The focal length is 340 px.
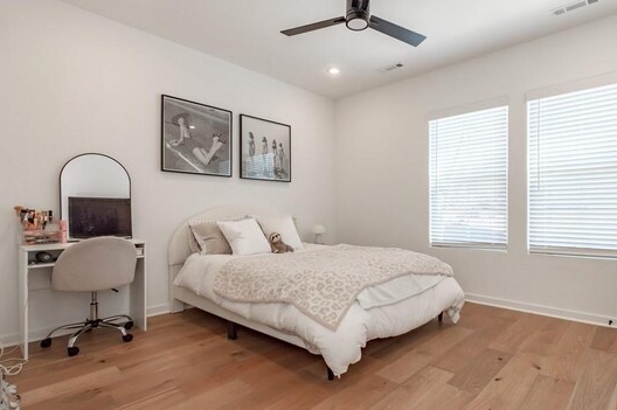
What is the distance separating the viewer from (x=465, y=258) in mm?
3766

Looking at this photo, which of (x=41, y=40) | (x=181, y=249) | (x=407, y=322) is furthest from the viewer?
(x=181, y=249)

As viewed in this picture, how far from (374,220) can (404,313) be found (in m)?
2.45

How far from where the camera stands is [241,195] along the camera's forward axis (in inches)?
163

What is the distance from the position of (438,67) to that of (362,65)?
917mm

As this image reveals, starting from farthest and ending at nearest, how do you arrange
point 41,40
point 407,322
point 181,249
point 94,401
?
point 181,249, point 41,40, point 407,322, point 94,401

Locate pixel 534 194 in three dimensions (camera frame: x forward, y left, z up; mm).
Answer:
(3268, -2291, 105)

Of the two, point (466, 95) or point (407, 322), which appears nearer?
point (407, 322)

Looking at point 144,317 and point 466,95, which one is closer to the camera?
point 144,317

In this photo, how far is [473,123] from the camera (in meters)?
3.73

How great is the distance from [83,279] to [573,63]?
14.9 feet

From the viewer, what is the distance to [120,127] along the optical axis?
10.8 ft

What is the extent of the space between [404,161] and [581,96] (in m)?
1.92

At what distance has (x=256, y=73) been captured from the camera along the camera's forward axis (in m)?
4.31

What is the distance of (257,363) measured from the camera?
7.52 ft

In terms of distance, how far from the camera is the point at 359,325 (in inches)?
77.9

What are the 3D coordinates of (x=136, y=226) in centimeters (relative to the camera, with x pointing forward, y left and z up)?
(334, 163, -20)

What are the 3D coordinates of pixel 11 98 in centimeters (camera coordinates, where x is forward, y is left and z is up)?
(276, 225, 80)

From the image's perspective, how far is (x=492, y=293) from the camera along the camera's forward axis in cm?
353

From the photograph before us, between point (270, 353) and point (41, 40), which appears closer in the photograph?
point (270, 353)

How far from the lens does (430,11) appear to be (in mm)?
2854

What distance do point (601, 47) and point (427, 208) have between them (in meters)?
2.23

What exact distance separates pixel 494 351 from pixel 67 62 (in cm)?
411
